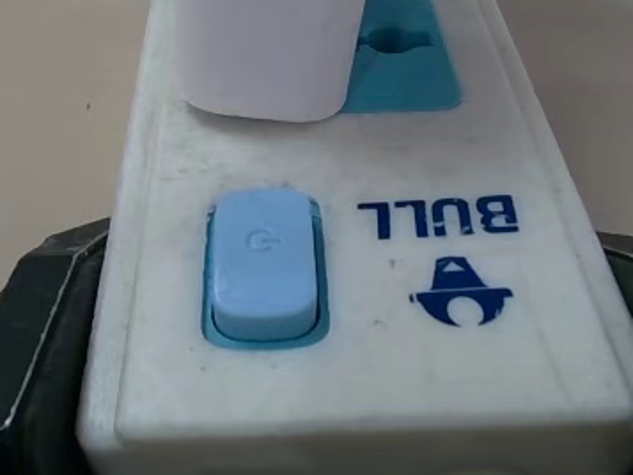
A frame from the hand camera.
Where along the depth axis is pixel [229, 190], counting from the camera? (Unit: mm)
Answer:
Approx. 81 millimeters
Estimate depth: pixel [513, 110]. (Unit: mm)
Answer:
Approx. 91 millimeters
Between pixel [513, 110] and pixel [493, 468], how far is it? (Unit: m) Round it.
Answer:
Approx. 0.04 meters
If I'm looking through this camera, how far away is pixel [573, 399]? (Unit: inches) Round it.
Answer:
Approx. 3 inches
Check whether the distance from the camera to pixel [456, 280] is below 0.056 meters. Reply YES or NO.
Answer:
NO
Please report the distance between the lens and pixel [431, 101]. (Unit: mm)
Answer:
Approx. 91 millimeters
